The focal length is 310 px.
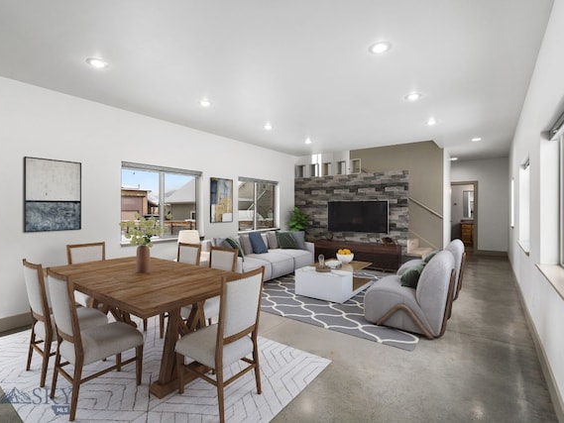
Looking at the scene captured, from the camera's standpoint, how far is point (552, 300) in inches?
95.4

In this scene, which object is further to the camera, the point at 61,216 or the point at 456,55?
the point at 61,216

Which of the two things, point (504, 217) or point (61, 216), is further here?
point (504, 217)

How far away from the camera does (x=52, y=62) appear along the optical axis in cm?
288

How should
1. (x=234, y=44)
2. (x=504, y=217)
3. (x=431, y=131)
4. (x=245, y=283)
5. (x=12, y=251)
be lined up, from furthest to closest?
(x=504, y=217) → (x=431, y=131) → (x=12, y=251) → (x=234, y=44) → (x=245, y=283)

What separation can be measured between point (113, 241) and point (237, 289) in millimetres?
3074

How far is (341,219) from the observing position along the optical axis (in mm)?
7486

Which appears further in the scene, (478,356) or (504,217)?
(504,217)

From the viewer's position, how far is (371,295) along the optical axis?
3.55 m

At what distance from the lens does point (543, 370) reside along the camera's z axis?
258 cm

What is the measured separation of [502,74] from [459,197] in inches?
315

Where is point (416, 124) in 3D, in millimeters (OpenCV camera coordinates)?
(2162, -1405, 5080)

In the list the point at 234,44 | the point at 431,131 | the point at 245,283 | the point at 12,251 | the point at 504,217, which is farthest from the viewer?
the point at 504,217

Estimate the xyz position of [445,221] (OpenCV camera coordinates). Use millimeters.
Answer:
(3826, 234, 7431)

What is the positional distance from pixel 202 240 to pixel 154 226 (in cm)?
256

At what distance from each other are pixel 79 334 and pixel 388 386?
7.09 feet

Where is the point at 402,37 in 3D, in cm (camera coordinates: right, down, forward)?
(96, -140, 252)

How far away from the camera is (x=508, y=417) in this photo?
203 cm

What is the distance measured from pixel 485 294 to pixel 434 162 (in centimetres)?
339

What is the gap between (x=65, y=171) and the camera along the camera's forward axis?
369cm

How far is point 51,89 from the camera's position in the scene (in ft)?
11.6

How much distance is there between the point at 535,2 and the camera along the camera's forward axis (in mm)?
2148

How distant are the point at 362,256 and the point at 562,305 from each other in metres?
4.73
